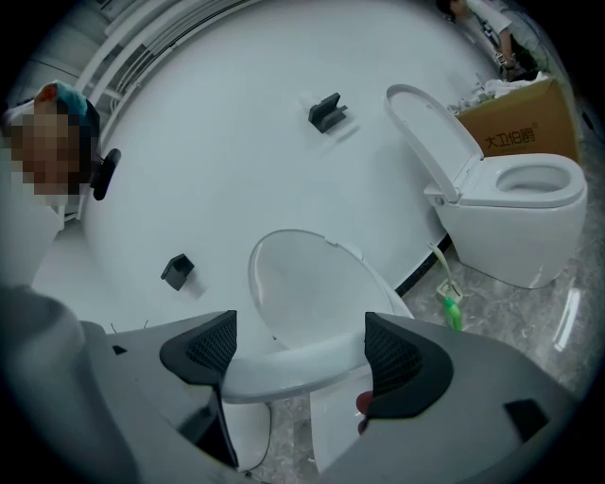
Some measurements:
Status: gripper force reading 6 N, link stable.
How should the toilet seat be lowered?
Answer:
Keep a steady grip on its edge and lower it slowly so it doesn't slam.
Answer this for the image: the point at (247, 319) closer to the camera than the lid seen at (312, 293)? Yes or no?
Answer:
No.
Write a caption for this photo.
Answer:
A two-jawed gripper holds the seat of a white toilet while another toilet stands open nearby.
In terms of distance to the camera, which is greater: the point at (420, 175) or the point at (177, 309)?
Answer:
The point at (177, 309).
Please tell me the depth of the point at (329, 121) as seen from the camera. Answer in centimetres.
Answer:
Approximately 53.2 cm.
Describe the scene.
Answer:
Gripper jaws reach toward a white toilet with its lid up, beside a white wall with black fixtures. Another open white toilet stands on the grey floor to the right, near a brown cardboard box. A person with a blurred face is at the left, and another person is partly visible at the top right.
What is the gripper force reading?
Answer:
The gripper force reading is 6 N.
